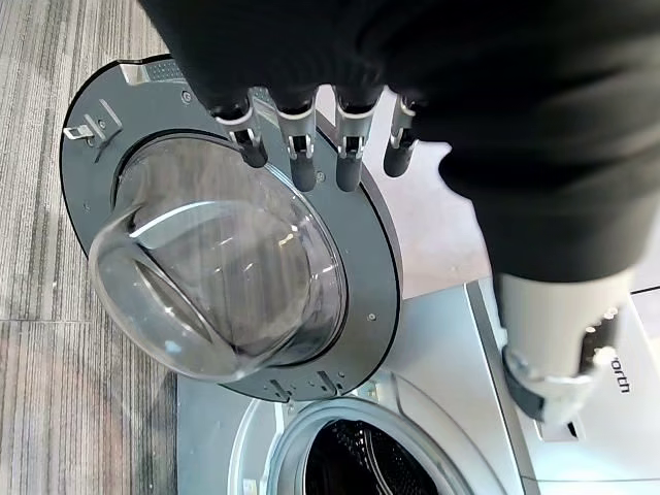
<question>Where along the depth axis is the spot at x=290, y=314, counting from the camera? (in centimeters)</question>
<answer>~37.4 cm</answer>
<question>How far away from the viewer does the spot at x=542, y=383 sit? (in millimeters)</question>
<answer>~88 mm</answer>
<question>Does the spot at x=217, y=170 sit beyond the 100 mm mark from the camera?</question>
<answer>yes</answer>
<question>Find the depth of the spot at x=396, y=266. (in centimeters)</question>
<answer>~31.1 cm</answer>
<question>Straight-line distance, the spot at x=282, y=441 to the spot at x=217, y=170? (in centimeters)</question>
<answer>~40.6 cm</answer>
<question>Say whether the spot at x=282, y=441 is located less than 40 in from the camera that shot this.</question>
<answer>yes</answer>
